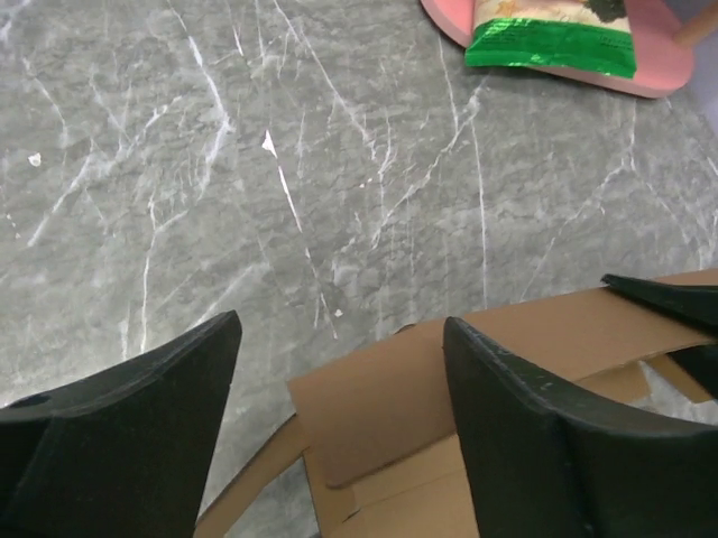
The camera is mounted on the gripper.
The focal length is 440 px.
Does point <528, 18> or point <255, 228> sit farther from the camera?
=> point <528, 18>
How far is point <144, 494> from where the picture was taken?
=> 0.086 metres
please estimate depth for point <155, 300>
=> 0.323 metres
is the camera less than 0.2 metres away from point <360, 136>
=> no
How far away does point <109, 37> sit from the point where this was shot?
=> 0.373 metres
